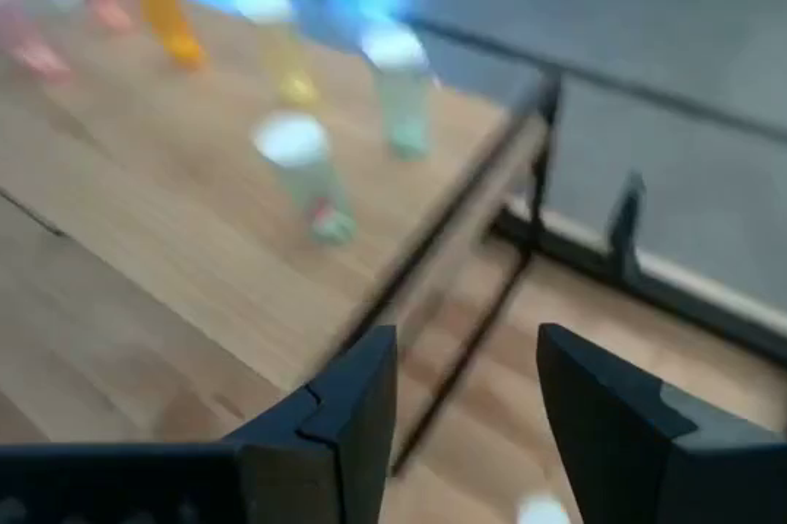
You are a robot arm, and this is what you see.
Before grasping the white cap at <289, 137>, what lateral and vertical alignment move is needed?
2.7 in to the left, then 1.4 in up.
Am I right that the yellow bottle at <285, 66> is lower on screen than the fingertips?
No.
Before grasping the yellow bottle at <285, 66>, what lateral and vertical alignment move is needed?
3.7 in to the left, then 2.6 in up.
